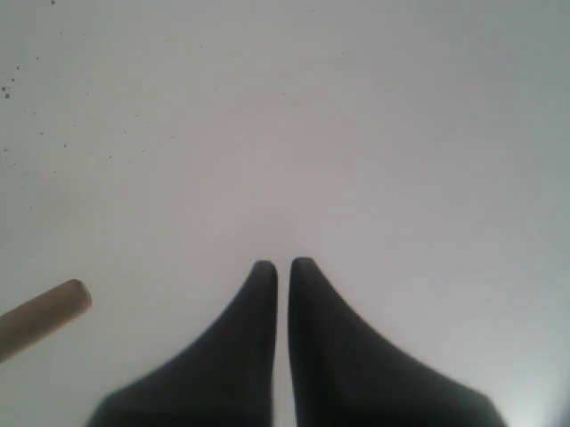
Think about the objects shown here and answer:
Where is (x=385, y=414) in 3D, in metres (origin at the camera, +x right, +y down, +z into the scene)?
(0.012, 0.025, 0.050)

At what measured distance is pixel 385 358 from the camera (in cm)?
6.9

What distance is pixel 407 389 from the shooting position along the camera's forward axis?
5.8 cm

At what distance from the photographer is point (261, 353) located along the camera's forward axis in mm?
70

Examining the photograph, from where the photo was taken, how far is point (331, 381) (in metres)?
0.061

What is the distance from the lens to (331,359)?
68 mm

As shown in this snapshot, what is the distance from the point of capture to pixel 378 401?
5.3 centimetres

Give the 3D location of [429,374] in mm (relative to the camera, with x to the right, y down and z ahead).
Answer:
(21, 26, 63)

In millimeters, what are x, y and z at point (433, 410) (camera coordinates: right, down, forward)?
(17, 25, 51)

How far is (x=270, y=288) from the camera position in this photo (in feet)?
0.331

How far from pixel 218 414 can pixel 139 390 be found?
1.4 cm

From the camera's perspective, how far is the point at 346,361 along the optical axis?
0.221 ft

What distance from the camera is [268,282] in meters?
0.103
